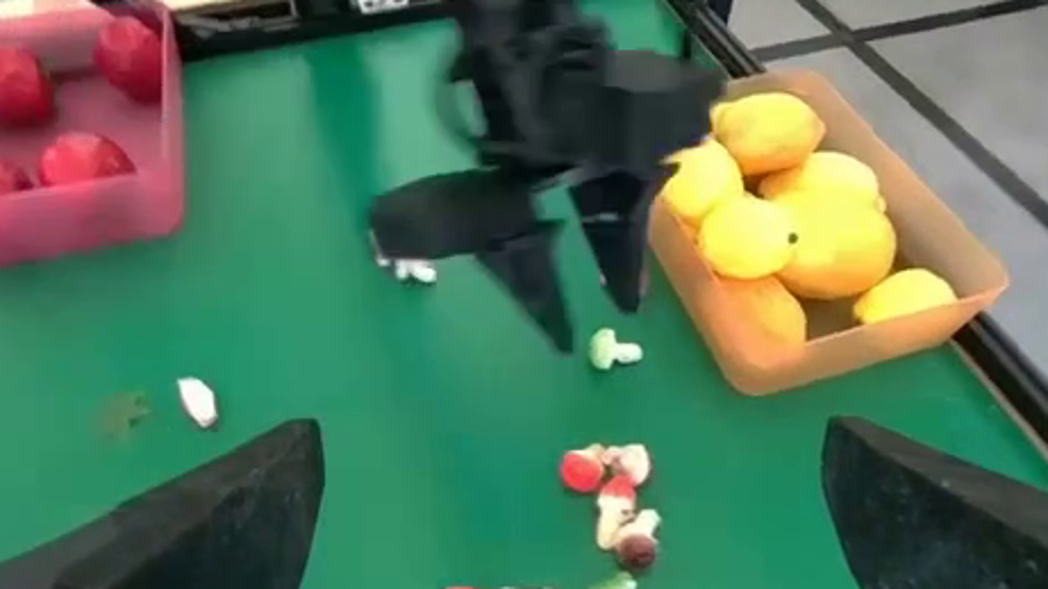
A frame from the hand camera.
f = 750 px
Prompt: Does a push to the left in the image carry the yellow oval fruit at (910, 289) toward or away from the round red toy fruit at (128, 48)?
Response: toward

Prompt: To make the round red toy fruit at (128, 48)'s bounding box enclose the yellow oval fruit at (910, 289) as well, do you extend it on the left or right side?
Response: right

